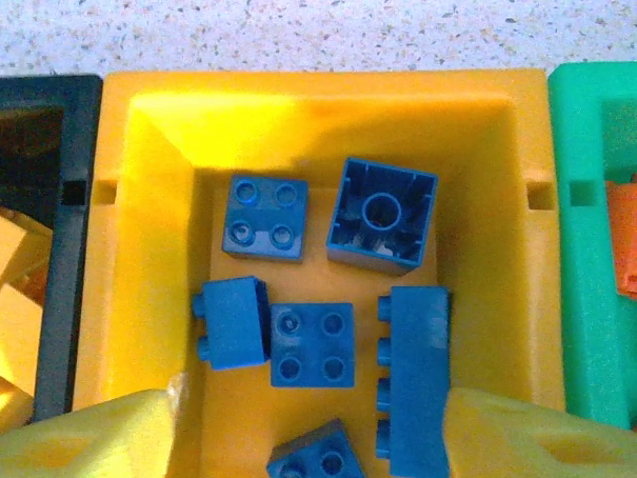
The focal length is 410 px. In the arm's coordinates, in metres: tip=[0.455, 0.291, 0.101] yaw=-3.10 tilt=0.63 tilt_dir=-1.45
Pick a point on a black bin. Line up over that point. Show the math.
Black bin: pixel (68, 190)
Where the gripper would land: (317, 378)
Error right in the picture ≈ -0.065 m
Error up in the picture ≈ 0.056 m
Picture right, in the arm's axes = (cos(yaw), sin(yaw)) = (cos(-3.10), sin(-3.10)) = (-0.999, -0.042)
Picture up, in the arm's axes = (-sin(yaw), cos(yaw)) = (0.042, -0.999)
Move = error right × picture right + error up × picture up = -0.065 × (-0.999, -0.042) + 0.056 × (0.042, -0.999) = (0.067, -0.053) m
Target = tip + move = (0.455, 0.291) + (0.067, -0.053) = (0.522, 0.238) m
Length of the move = √(0.067² + (-0.053)²) = 0.085 m
Lined up to begin with (within 0.02 m)? 0.085 ≥ 0.02, so no
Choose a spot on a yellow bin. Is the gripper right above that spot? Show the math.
Yellow bin: pixel (153, 211)
Where the gripper would land: (317, 378)
Error right in the picture ≈ -0.048 m
Error up in the picture ≈ 0.054 m
Picture right, in the arm's axes = (cos(yaw), sin(yaw)) = (cos(-3.10), sin(-3.10)) = (-0.999, -0.042)
Picture up, in the arm's axes = (-sin(yaw), cos(yaw)) = (0.042, -0.999)
Move = error right × picture right + error up × picture up = -0.048 × (-0.999, -0.042) + 0.054 × (0.042, -0.999) = (0.050, -0.052) m
Target = tip + move = (0.455, 0.291) + (0.050, -0.052) = (0.505, 0.239) m
Length of the move = √(0.050² + (-0.052)²) = 0.072 m
Lined up (within 0.02 m)? 0.072 ≥ 0.02, so no
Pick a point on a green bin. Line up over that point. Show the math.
Green bin: pixel (584, 316)
Where the gripper would land: (317, 378)
Error right in the picture ≈ 0.066 m
Error up in the picture ≈ 0.020 m
Picture right, in the arm's axes = (cos(yaw), sin(yaw)) = (cos(-3.10), sin(-3.10)) = (-0.999, -0.042)
Picture up, in the arm's axes = (-sin(yaw), cos(yaw)) = (0.042, -0.999)
Move = error right × picture right + error up × picture up = 0.066 × (-0.999, -0.042) + 0.020 × (0.042, -0.999) = (-0.065, -0.023) m
Target = tip + move = (0.455, 0.291) + (-0.065, -0.023) = (0.390, 0.268) m
Length of the move = √((-0.065)² + (-0.023)²) = 0.069 m
Lined up to begin with (within 0.02 m)? 0.069 ≥ 0.02, so no
